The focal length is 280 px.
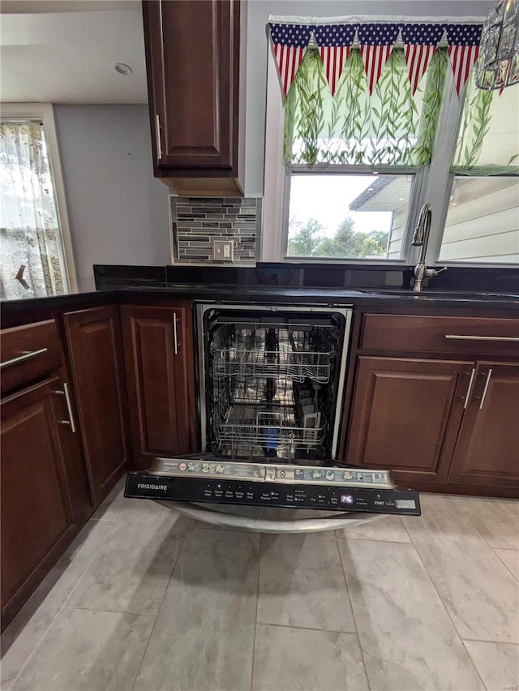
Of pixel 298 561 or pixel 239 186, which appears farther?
pixel 239 186

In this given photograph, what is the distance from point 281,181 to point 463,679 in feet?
6.64

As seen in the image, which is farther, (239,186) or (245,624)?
(239,186)

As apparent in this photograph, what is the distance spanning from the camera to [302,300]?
1.03 m

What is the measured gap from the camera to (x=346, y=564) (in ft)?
3.32

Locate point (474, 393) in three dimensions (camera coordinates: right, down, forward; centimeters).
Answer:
(88, 20, 114)

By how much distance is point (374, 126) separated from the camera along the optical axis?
1.44m

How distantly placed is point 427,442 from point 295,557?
28.4 inches

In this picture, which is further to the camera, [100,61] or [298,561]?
[100,61]

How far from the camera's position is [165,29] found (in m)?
1.07

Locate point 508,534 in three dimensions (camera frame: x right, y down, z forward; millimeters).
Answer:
(1020, 774, 1143)

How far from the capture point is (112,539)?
3.51 ft

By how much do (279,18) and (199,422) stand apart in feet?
6.51

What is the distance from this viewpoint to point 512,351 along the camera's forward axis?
109 cm

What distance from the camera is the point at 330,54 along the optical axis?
138 cm

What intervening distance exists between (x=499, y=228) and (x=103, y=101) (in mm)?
2494

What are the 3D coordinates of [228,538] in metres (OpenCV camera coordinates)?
(-0.12, 0.76, 1.10)

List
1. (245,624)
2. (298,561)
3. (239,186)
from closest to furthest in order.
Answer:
(245,624)
(298,561)
(239,186)

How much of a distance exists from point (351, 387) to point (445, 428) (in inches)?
17.6

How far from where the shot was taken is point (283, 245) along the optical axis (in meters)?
1.67

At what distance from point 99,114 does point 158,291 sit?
1517 millimetres

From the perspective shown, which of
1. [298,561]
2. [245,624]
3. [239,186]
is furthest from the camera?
[239,186]

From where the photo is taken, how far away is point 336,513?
0.93 metres
